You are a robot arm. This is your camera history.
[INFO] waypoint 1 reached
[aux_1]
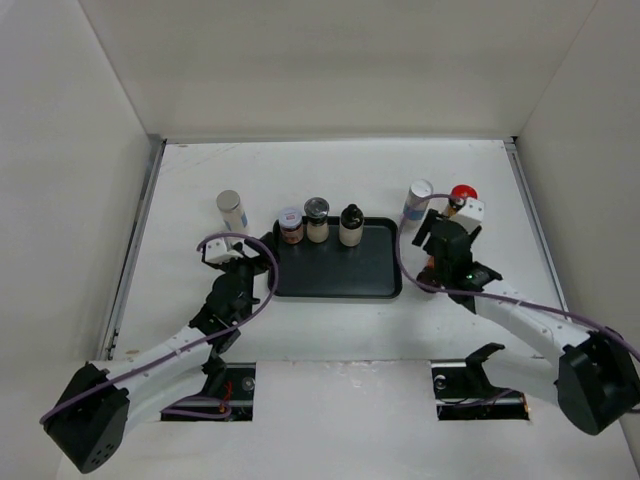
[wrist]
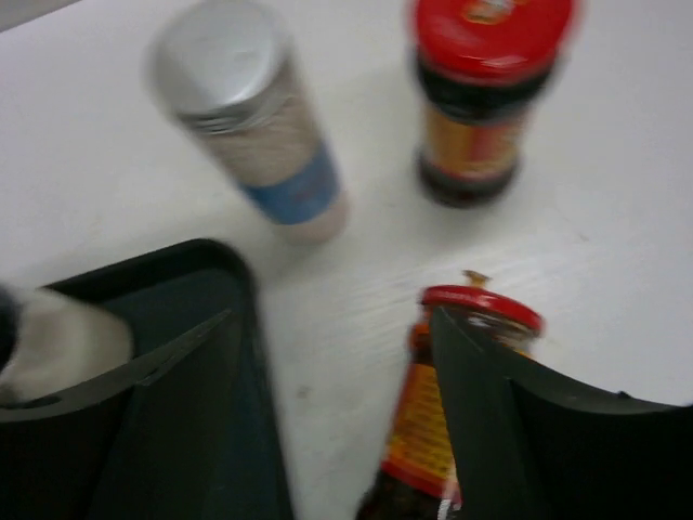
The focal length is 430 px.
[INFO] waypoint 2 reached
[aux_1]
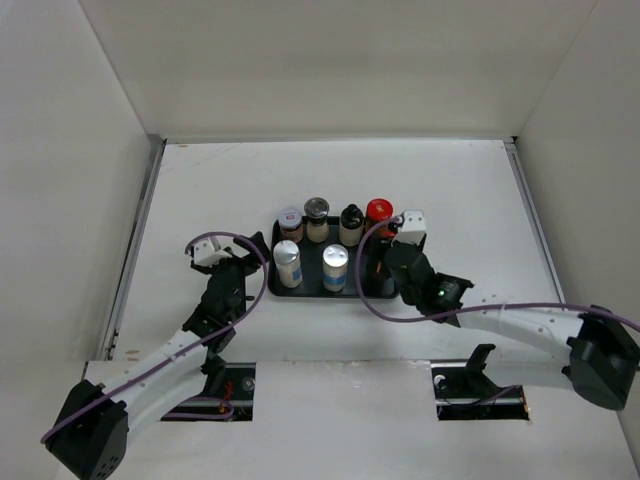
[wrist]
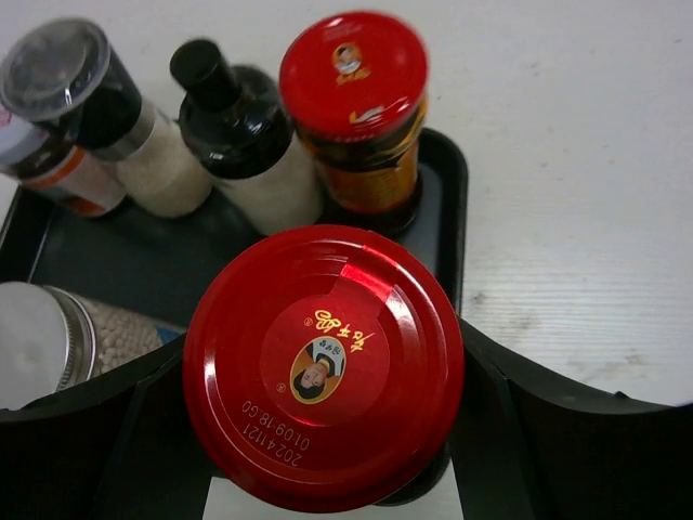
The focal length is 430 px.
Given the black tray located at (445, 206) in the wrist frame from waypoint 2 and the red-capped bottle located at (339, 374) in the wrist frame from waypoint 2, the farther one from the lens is the black tray.
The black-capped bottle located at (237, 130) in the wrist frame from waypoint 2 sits 21cm from the camera.
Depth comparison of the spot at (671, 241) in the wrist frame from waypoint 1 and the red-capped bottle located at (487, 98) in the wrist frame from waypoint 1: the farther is the spot at (671, 241) in the wrist frame from waypoint 1.
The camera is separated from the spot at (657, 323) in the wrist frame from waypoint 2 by 26cm.
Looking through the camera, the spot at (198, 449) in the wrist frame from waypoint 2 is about 11cm away.
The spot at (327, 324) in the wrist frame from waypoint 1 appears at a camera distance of 28cm.
